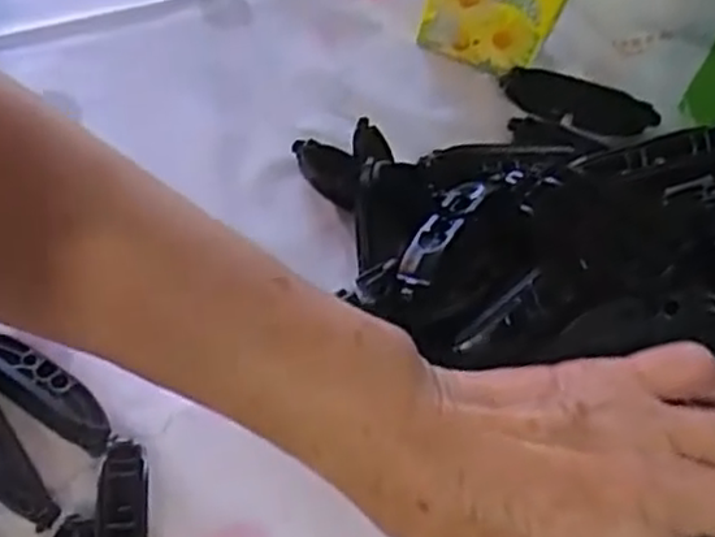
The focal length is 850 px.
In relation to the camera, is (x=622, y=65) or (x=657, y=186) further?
(x=622, y=65)

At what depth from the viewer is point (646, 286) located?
0.357m

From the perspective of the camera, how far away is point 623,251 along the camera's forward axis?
373 millimetres

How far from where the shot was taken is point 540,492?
0.856ft

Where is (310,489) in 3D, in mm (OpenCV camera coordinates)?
(-19, 90, 339)

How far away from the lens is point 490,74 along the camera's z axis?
496 millimetres

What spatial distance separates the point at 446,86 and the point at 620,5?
4.00 inches

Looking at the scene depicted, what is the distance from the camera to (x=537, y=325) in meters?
0.356

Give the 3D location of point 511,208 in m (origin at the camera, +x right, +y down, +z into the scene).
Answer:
(0.066, -0.025, 0.388)

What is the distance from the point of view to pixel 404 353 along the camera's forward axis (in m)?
0.278

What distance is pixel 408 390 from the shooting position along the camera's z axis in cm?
27.3

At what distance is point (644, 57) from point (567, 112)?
5.4 cm

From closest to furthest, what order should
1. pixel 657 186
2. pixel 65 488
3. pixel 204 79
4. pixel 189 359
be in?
pixel 189 359 → pixel 65 488 → pixel 657 186 → pixel 204 79

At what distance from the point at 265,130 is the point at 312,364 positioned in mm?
207

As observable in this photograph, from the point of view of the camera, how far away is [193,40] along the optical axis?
47.0 centimetres

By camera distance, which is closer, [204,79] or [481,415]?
[481,415]

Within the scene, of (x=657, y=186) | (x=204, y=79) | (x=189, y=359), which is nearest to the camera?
(x=189, y=359)

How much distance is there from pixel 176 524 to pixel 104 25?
0.278 metres

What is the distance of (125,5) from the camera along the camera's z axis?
18.55 inches

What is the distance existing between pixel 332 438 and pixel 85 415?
0.118 metres

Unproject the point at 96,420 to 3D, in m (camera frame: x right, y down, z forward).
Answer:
(-0.104, 0.060, 0.323)

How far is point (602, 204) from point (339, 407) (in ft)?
0.594

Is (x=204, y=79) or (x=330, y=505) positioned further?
(x=204, y=79)
